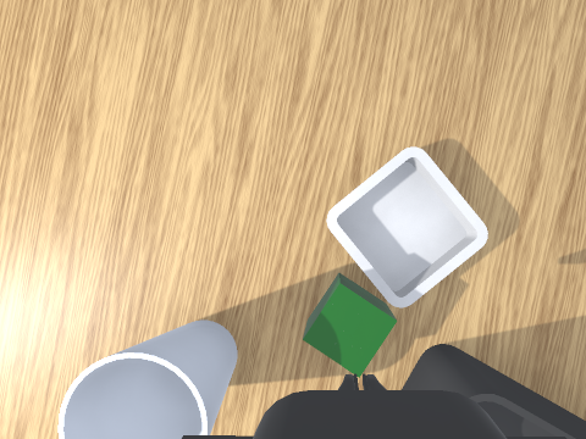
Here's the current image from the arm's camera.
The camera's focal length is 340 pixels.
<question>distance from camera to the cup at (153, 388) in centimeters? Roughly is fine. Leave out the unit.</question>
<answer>26</answer>
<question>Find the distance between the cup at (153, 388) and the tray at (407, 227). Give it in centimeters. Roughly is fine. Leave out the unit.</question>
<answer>23</answer>
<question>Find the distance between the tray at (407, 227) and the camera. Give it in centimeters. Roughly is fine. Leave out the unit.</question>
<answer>26</answer>
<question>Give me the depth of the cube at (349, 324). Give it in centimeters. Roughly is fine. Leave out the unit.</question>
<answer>23</answer>
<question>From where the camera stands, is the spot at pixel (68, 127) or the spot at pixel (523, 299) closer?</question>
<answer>spot at pixel (523, 299)</answer>
